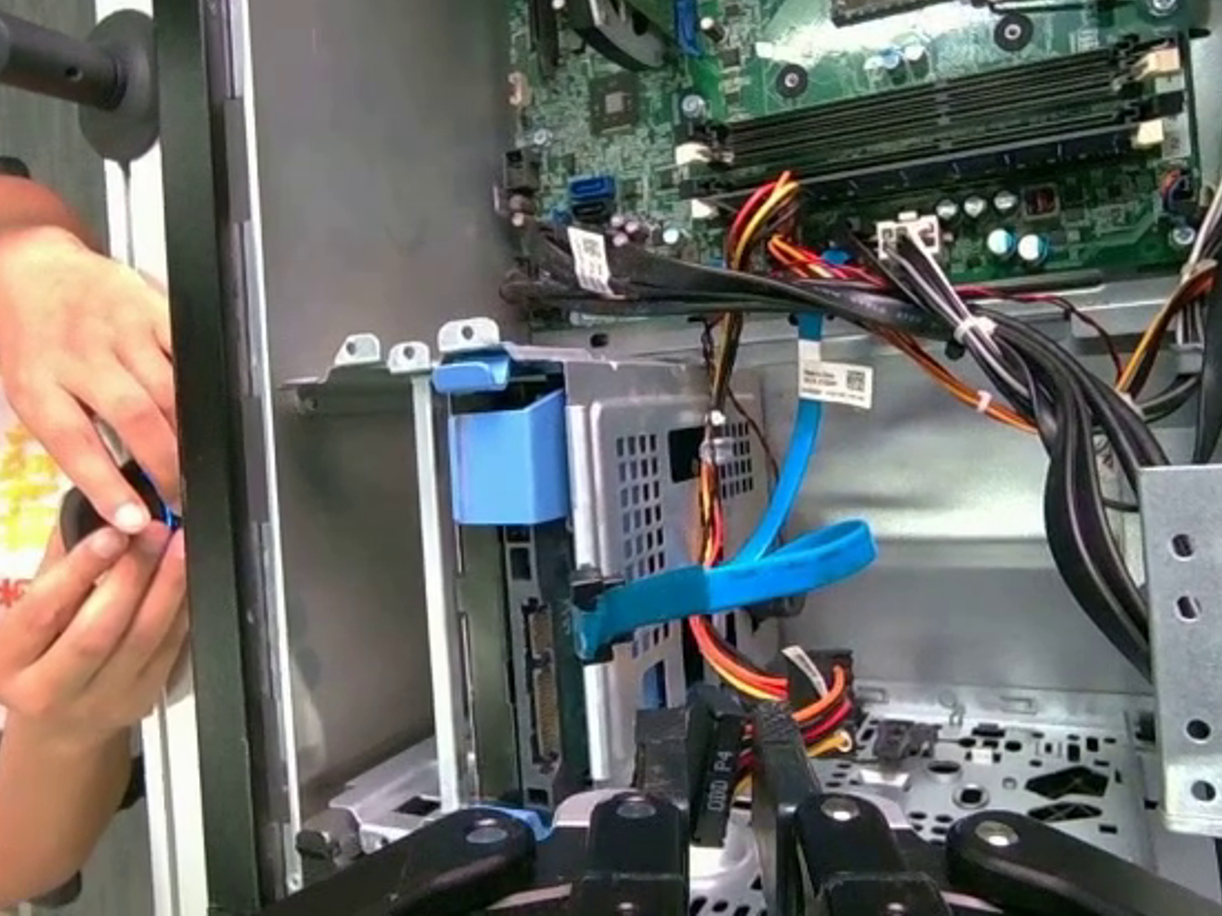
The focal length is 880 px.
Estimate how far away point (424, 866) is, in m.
0.10
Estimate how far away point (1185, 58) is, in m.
0.26
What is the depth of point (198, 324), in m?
0.22
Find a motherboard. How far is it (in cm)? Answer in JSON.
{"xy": [939, 38], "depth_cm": 29.4}
